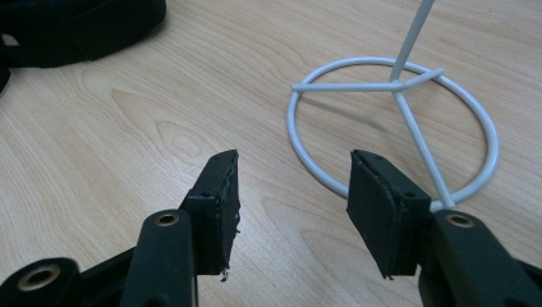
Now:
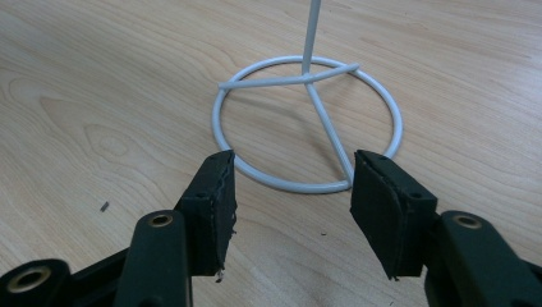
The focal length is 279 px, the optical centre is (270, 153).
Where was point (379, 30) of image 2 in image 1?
[459, 30]
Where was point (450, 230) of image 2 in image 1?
on the gripper
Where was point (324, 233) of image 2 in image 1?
hidden
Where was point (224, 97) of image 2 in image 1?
[297, 100]
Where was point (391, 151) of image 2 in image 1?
[488, 171]
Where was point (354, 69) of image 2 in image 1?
[438, 75]
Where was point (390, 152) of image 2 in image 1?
[487, 173]
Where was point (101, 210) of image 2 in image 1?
hidden
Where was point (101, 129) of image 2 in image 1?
[173, 127]
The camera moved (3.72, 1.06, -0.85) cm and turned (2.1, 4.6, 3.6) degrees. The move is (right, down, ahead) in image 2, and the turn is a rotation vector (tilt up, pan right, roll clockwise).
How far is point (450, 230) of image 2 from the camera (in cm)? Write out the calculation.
Same point in image 1: it moves with the camera, so can't triangulate
Estimated depth ≈ 6.3 cm
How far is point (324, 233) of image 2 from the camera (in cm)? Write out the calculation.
Same point in image 1: hidden, so can't triangulate
Estimated depth ≈ 15.2 cm
